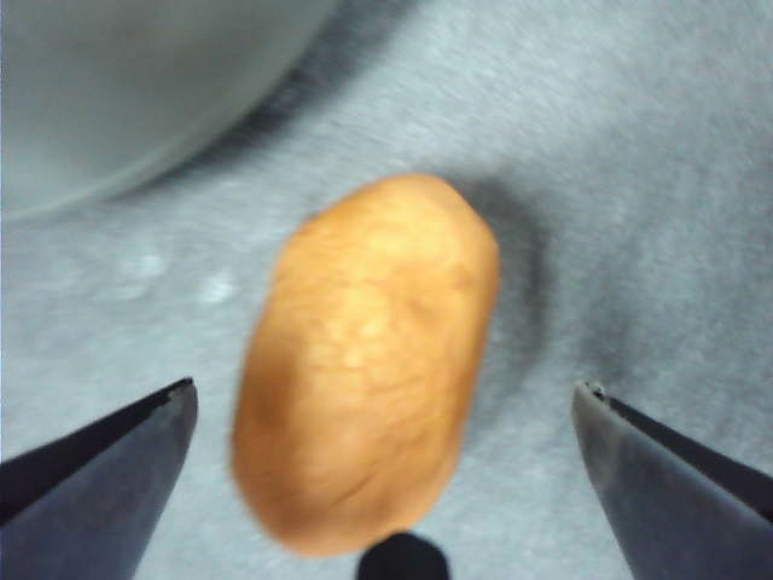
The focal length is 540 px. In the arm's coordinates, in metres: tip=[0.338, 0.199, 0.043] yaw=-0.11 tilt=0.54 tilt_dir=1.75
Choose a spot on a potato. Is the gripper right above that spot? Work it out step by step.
Potato: at (368, 355)
Going straight down, the gripper lands at: (395, 393)
Offset right in the picture ~ -0.001 m
Offset up in the picture ~ 0.008 m
Picture right, in the arm's axes = (cos(yaw), sin(yaw)) = (cos(-0.11), sin(-0.11)) = (0.994, -0.110)
Picture up, in the arm's axes = (-sin(yaw), cos(yaw)) = (0.110, 0.994)
Move = offset right * picture right + offset up * picture up = -0.001 * (0.994, -0.110) + 0.008 * (0.110, 0.994) = (0.000, 0.008) m
New position = tip + move = (0.338, 0.199) + (0.000, 0.008) = (0.338, 0.207) m
Length of the move = sqrt(0.000**2 + 0.008**2) = 0.008 m
Lined up (within 0.02 m)? 0.008 < 0.02, so yes
